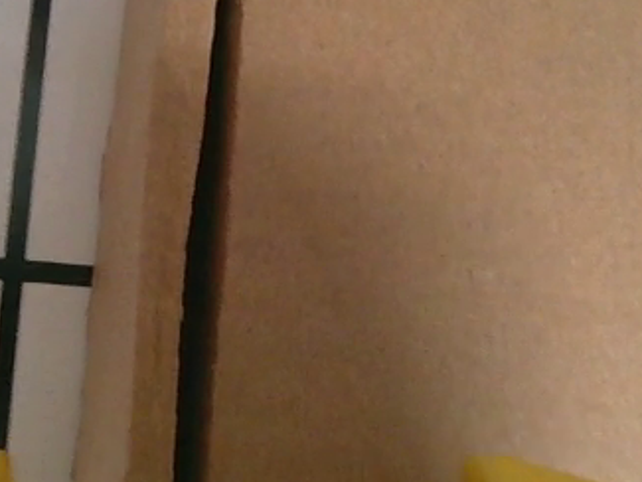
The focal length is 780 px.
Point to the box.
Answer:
(484, 224)

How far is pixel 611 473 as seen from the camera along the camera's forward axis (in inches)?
4.62

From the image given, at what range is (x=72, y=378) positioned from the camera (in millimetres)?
136

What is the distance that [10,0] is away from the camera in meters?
0.140

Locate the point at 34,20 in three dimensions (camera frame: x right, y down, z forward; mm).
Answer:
(-54, -42, 141)

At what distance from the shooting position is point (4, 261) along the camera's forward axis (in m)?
0.134

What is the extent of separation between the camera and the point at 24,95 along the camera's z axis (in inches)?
5.46

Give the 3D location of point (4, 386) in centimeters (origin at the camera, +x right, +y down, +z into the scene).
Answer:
(-5.5, 2.5, 13.1)

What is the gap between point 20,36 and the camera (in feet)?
0.458

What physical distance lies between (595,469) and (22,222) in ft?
0.331

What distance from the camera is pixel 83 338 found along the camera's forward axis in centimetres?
13.8

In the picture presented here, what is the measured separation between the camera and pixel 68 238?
0.456ft
